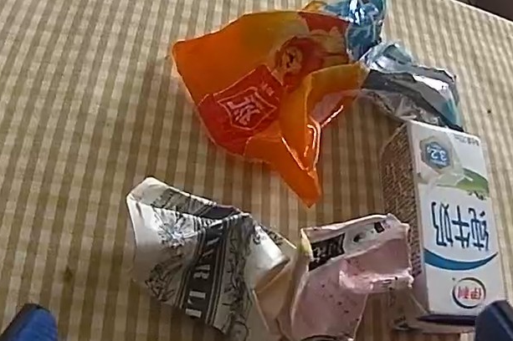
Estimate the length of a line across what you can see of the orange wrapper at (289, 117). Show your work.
Real size: about 10.2 cm
Endpoints: (249, 14), (320, 193)
Apparent size = sqrt((320 - 249)^2 + (193 - 14)^2) = 193 px
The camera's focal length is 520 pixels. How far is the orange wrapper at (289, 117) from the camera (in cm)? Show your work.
Depth = focal length * real size / apparent size = 520 * 10.2 / 193 = 27.5 cm
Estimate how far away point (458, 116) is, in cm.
29.7
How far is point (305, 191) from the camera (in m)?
0.252
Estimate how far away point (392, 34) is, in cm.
36.8
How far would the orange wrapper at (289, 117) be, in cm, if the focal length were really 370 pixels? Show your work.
Depth = focal length * real size / apparent size = 370 * 10.2 / 193 = 19.6 cm
